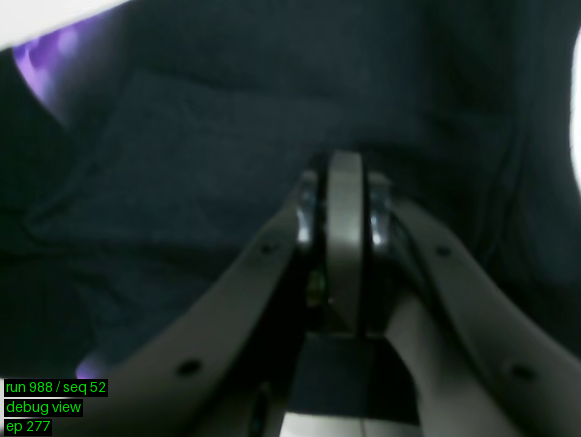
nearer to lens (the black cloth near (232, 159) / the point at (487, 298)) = the point at (487, 298)
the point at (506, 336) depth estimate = 60 mm
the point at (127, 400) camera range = 56 mm
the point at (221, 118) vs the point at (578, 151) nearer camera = the point at (578, 151)
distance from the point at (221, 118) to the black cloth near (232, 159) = 17 mm
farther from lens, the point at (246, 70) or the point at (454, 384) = the point at (246, 70)
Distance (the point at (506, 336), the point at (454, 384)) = 12 mm
